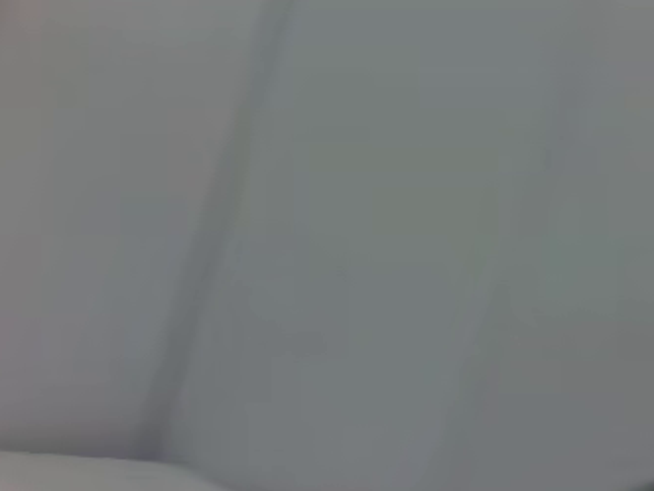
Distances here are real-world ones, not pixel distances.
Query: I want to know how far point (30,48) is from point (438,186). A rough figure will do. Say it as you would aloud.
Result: forty-two centimetres
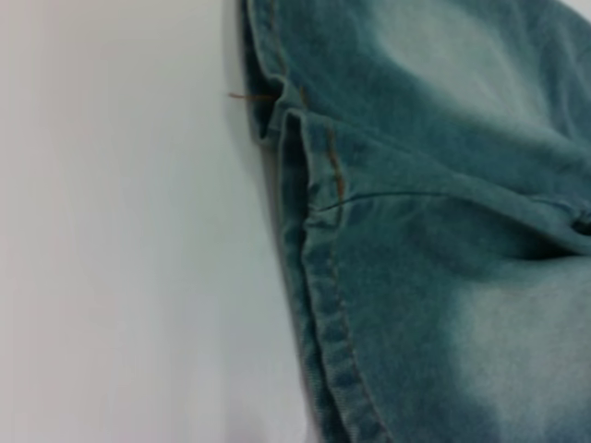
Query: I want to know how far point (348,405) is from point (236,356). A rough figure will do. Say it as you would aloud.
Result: five centimetres
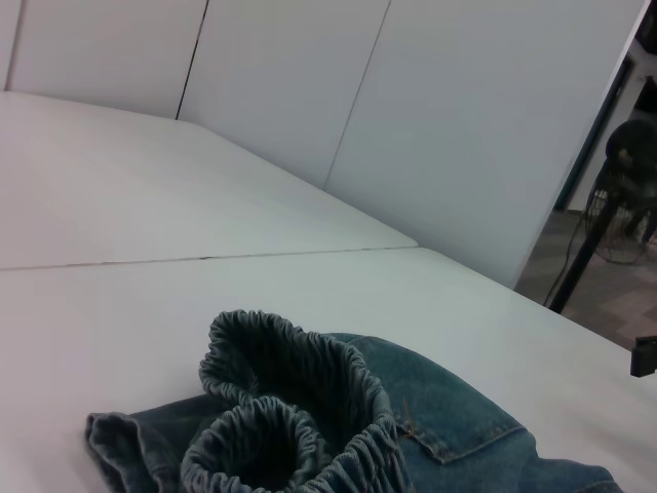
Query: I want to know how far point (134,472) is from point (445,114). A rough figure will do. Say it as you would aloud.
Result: eighty-four centimetres
